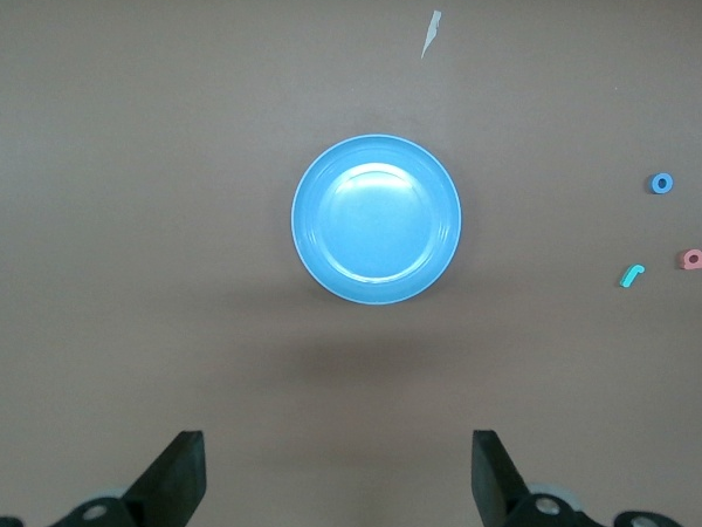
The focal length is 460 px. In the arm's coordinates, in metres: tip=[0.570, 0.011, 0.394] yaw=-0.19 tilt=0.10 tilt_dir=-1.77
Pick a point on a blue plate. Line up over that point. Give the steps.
Blue plate: pixel (377, 210)
Going straight down, the gripper lands at: (360, 259)
Offset right in the picture: about 0.021 m
Offset up in the picture: about 0.058 m
Picture right, in the arm's axes = (cos(yaw), sin(yaw)) = (cos(-0.19), sin(-0.19)) = (0.982, -0.189)
Picture up, in the arm's axes = (-sin(yaw), cos(yaw)) = (0.189, 0.982)
Move = offset right * picture right + offset up * picture up = 0.021 * (0.982, -0.189) + 0.058 * (0.189, 0.982) = (0.032, 0.053) m
New position = tip + move = (0.570, 0.011) + (0.032, 0.053) = (0.602, 0.064) m
Distance to move = sqrt(0.032^2 + 0.053^2) = 0.062 m
Lined up to begin with (within 0.02 m)? 0.062 >= 0.02, so no
